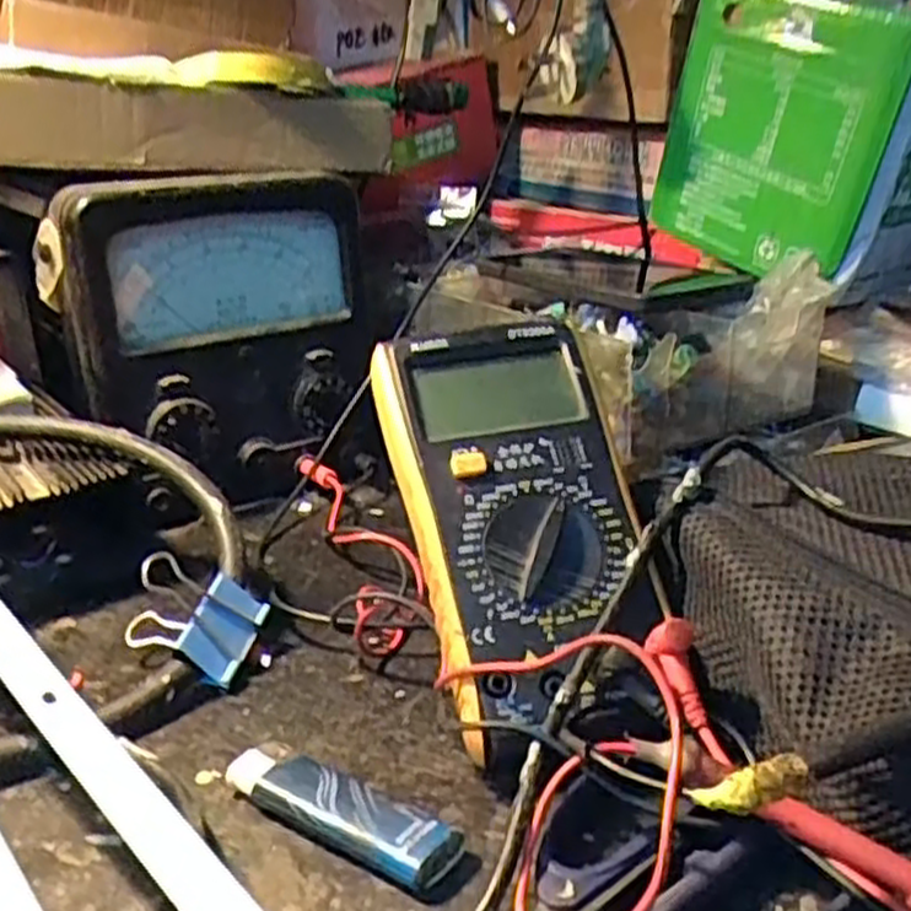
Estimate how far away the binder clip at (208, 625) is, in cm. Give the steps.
Endpoints: (141, 563), (266, 620)
True size ≈ 5.7 cm
Apparent size = √((266 - 141)² + (620 - 563)²) = 137 px
Focal length ≈ 960 px
Distance from the camera = focal length · true size / apparent size = 960 · 5.7 / 137 = 39.9 cm
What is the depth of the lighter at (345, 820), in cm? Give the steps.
Endpoints: (239, 755), (451, 870)
True size ≈ 7.5 cm
Apparent size = √((451 - 239)² + (870 - 755)²) = 241 px
Distance from the camera = focal length · true size / apparent size = 960 · 7.5 / 241 = 29.9 cm
